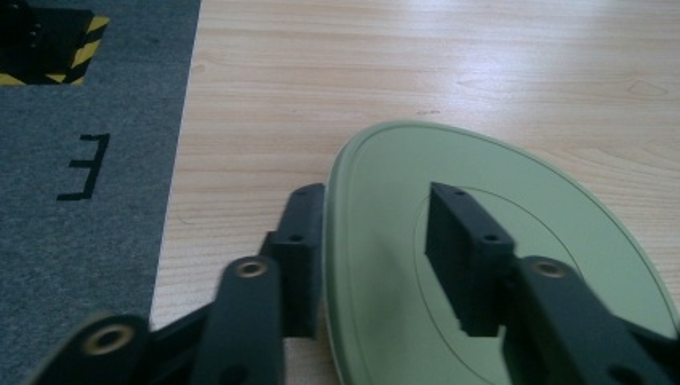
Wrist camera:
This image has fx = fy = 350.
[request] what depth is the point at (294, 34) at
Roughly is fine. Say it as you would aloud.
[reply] Twenty-three centimetres.
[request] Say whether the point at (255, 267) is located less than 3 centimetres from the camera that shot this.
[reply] No.
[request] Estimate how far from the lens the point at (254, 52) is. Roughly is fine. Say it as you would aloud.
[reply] Twenty-one centimetres.
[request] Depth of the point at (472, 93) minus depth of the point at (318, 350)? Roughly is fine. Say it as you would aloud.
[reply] Nine centimetres.
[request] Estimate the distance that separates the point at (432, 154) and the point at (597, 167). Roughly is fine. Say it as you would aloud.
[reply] Ten centimetres.
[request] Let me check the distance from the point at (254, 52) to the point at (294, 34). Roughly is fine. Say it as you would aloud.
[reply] Three centimetres.
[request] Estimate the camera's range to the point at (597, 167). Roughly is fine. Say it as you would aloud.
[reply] Nineteen centimetres.
